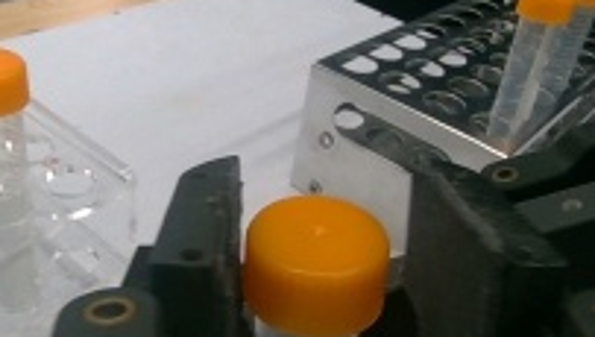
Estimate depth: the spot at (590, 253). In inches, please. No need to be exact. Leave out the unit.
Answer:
5
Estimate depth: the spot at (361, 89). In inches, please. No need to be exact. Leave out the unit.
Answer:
12
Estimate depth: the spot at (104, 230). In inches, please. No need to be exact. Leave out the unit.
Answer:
9
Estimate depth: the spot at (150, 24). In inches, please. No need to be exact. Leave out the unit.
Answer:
19
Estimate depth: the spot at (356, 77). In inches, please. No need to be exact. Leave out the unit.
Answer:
12
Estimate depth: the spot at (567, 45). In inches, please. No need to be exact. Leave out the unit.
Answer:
12
